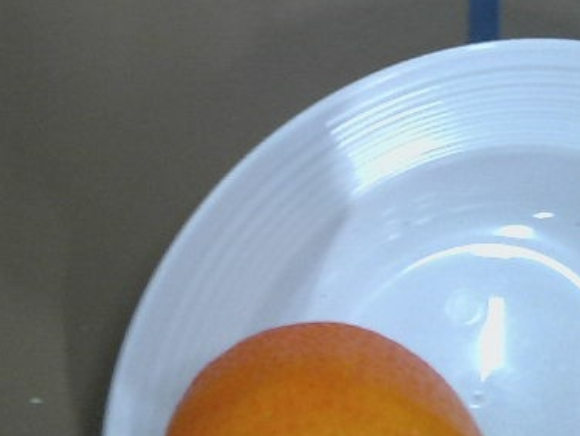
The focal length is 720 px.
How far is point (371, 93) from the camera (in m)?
0.184
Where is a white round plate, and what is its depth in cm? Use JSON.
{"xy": [538, 211], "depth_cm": 21.0}
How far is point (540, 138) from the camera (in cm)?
19.6
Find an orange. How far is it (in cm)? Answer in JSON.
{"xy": [324, 407], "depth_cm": 13.8}
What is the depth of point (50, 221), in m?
0.215
